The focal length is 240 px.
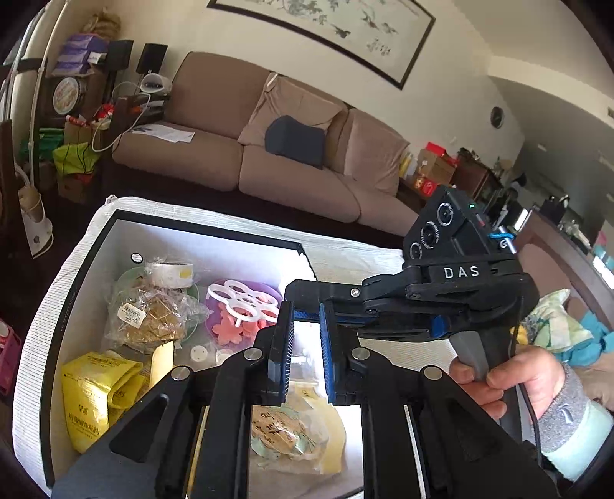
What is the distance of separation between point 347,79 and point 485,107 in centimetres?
198.1

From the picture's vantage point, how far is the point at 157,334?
194 mm

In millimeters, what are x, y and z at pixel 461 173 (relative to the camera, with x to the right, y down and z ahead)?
(1779, -849, 2167)

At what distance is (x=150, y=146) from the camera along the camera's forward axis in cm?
77.1

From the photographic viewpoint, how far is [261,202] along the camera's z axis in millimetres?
1037

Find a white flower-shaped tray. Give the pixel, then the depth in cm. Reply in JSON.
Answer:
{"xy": [246, 303], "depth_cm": 31.0}

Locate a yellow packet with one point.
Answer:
(92, 399)

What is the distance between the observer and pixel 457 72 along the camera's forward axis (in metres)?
1.57

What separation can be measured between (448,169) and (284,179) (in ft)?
6.41

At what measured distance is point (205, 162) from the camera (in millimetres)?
889

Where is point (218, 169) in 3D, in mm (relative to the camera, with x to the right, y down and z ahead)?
(-363, -333, 919)

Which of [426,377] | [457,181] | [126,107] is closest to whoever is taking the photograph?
[426,377]

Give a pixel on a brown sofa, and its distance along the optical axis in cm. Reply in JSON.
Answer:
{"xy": [269, 161], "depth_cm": 112.3}

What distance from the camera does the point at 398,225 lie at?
4.585ft

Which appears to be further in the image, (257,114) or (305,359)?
(257,114)

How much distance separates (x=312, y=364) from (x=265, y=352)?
0.736ft

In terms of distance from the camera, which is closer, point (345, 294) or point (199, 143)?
point (345, 294)

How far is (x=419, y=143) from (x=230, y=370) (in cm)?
253.0

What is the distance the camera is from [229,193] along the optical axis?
97.2cm

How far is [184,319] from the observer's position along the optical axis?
0.735ft
